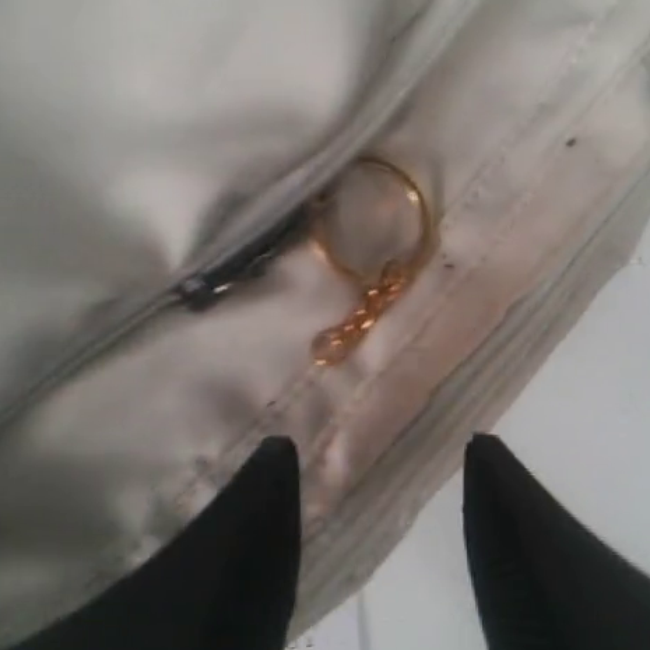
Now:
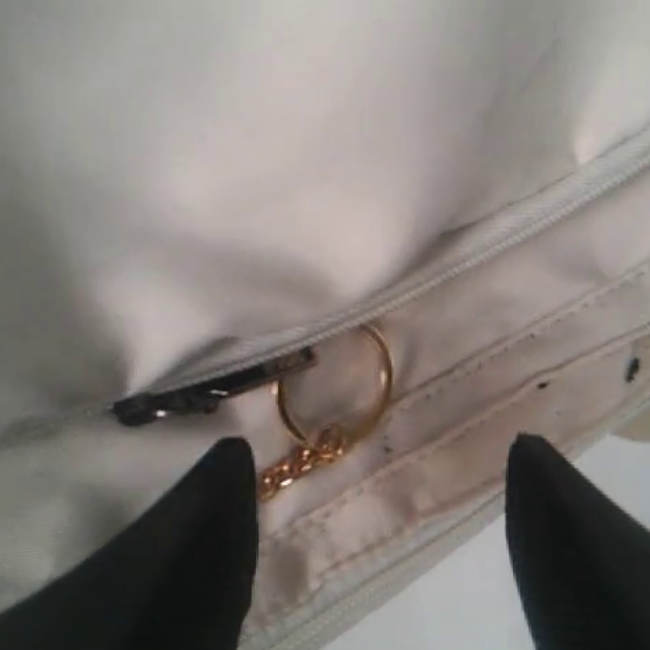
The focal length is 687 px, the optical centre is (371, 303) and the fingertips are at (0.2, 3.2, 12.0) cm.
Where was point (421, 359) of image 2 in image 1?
[446, 174]
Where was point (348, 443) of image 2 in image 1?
[409, 273]
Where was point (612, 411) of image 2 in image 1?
out of view
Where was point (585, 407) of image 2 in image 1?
[620, 149]
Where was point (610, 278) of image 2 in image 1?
[591, 15]
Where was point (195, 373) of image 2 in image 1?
[229, 242]
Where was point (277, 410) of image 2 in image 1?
[327, 260]
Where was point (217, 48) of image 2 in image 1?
out of view
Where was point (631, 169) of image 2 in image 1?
out of view
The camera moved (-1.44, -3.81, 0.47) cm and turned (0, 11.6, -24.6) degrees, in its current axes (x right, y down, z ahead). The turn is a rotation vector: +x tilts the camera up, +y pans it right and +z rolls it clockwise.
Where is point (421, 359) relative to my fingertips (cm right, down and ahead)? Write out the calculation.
Same point in image 1: (446, 174)
Lens distortion: small
With the camera's turn undone = (446, 174) rotated by (0, -11.6, 24.6) degrees = (357, 188)
Parallax in y = 188 - 359 = -171 px
Pixels from centre = 188 - 303 = -115 px
Depth = (focal length * move down - pixels from centre * move ahead) / parallax = (687 * (-3.81) - (-115) * 0.47) / (-171) = (-2617.47 - (-54.05)) / (-171) = -2563.42 / (-171) = 15.0 cm
Right of the camera = (x - centre x) * depth / focal length = (421 - 371) * 15.0 / 687 = 1.1 cm
Down from the camera = (y - centre y) * depth / focal length = (359 - 303) * 15.0 / 687 = 1.2 cm
From the fingertips = (right, down, depth) - fingertips = (1.1, 1.2, 15.0) - (0.2, 3.2, 12.0) = (0.9, -2.0, 3.0) cm
If I closed now, would that point be between the fingertips? no
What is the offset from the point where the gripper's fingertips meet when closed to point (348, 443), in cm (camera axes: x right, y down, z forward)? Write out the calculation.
Same point in image 1: (409, 273)
Lens distortion: small
With the camera's turn undone = (409, 273) rotated by (0, -11.6, 24.6) degrees = (283, 262)
Parallax in y = 262 - 443 = -181 px
Pixels from centre = 262 - 303 = -41 px
Depth = (focal length * move down - pixels from centre * move ahead) / parallax = (687 * (-3.81) - (-41) * 0.47) / (-181) = (-2617.47 - (-19.27)) / (-181) = -2598.2 / (-181) = 14.4 cm
Right of the camera = (x - centre x) * depth / focal length = (348 - 371) * 14.4 / 687 = -0.5 cm
Down from the camera = (y - centre y) * depth / focal length = (443 - 303) * 14.4 / 687 = 2.9 cm
From the fingertips = (right, down, depth) - fingertips = (-0.5, 2.9, 14.4) - (0.2, 3.2, 12.0) = (-0.7, -0.3, 2.4) cm
If I closed now, would that point be between the fingertips? no
